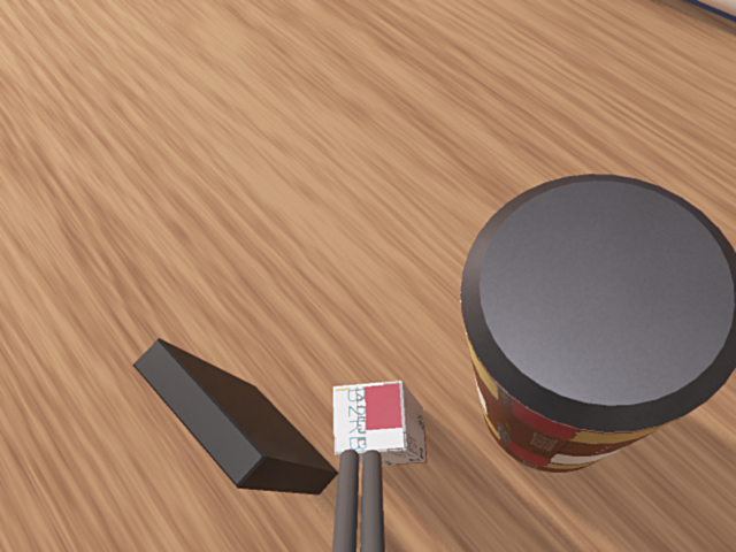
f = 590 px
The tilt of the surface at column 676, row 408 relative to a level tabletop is 45°.
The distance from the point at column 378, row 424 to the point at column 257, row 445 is 4.0 cm.
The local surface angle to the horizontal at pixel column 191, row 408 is 0°.
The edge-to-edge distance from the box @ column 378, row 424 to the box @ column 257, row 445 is 1.3 cm.
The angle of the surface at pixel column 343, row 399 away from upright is 90°.
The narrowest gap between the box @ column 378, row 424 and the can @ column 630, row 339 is 2.4 cm.
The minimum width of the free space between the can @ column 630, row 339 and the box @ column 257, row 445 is 6.3 cm.
